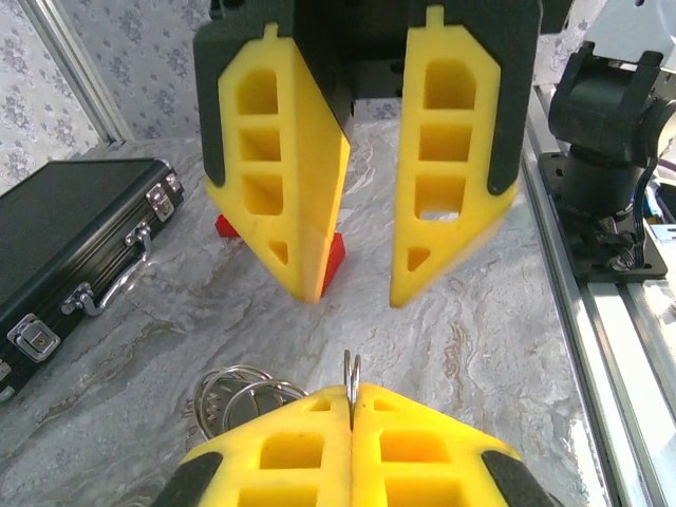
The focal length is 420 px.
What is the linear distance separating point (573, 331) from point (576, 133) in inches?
6.33

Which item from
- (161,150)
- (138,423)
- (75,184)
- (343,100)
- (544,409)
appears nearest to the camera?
(343,100)

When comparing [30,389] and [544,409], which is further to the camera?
[30,389]

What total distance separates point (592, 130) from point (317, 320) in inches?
10.76

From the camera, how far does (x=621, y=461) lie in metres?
0.250

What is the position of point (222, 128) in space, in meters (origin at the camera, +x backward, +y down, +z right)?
(-0.100, -0.030, -0.029)

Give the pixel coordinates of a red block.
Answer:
[334,259]

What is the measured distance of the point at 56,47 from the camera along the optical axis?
69.4cm

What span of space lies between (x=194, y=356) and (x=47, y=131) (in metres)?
0.578

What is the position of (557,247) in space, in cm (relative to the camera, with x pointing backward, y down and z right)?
(-38.4, -0.6, 19.9)

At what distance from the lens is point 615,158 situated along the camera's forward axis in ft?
1.096

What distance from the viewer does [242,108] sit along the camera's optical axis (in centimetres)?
10.0

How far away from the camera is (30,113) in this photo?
26.06 inches

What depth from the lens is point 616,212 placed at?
379mm

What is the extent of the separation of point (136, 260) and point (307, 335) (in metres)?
0.233

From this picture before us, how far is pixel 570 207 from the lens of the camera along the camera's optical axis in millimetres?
397

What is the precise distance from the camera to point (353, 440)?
0.219 ft

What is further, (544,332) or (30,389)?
(30,389)
